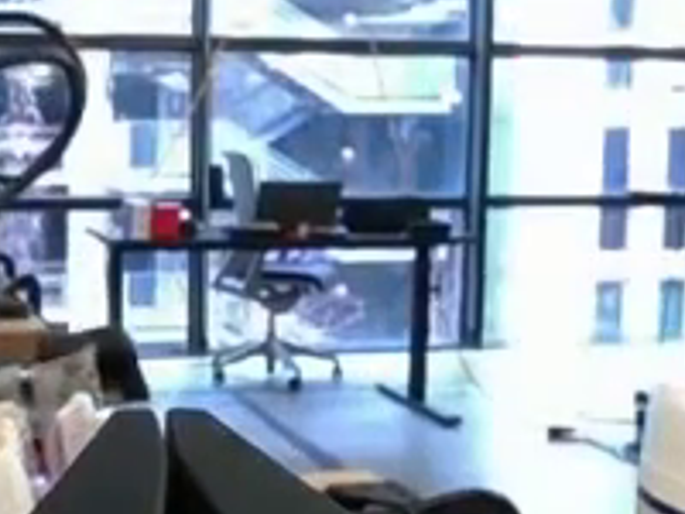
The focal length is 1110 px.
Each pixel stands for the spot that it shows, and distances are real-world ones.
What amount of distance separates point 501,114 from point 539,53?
0.312 meters

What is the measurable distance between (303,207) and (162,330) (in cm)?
80.6

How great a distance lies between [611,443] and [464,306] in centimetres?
121.5

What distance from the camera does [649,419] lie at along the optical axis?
0.367m

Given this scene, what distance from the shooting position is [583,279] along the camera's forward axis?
5.364m

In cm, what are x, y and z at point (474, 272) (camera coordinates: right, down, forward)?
(54.3, 6.9, 519.8)

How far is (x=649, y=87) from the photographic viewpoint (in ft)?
17.660

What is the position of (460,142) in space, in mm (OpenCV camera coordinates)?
(478, -497, 5136)

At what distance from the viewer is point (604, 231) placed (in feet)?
17.615

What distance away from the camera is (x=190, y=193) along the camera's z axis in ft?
15.562

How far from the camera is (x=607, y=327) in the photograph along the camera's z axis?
17.835 feet

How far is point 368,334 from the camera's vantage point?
4.809 metres

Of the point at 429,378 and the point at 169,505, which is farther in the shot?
the point at 429,378

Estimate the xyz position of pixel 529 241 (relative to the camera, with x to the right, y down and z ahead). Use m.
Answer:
(0.782, -0.066, 5.274)

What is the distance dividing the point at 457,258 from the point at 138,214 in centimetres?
151.5

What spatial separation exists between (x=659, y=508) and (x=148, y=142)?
14.650 ft

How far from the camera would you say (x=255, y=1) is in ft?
15.782

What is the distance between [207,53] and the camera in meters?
4.745

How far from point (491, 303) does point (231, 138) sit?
138.7 centimetres
